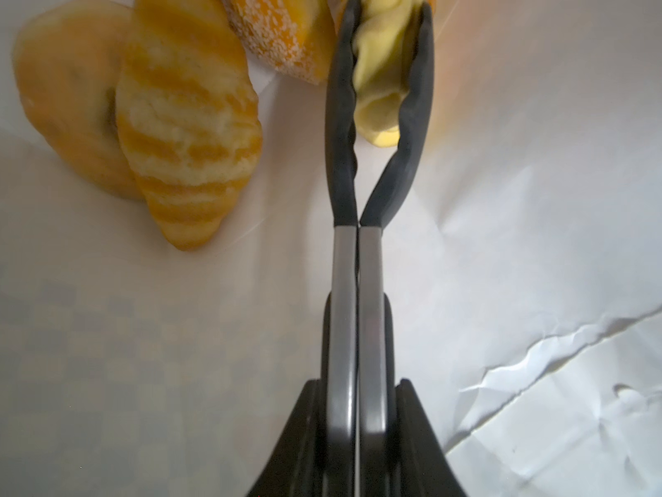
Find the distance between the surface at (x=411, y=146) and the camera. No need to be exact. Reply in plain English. The depth of the surface at (x=411, y=146) is 9 cm.
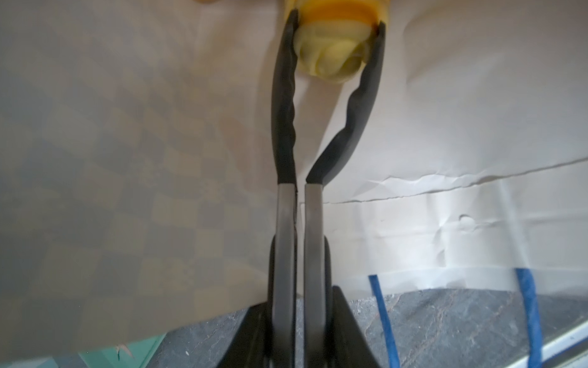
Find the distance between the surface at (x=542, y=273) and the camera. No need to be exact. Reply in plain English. The depth of the surface at (x=542, y=273) is 16 cm.
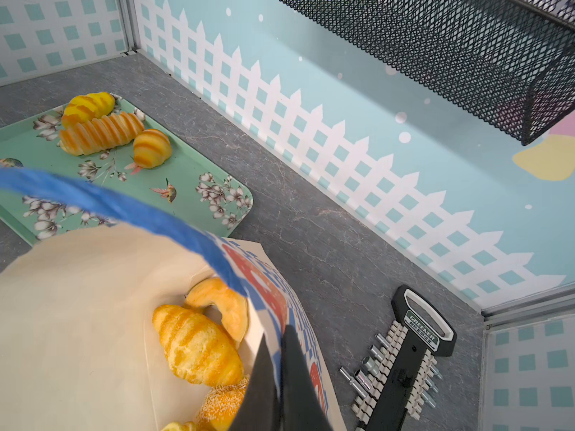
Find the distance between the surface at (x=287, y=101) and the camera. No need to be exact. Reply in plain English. The depth of the surface at (x=287, y=101) is 56 cm.
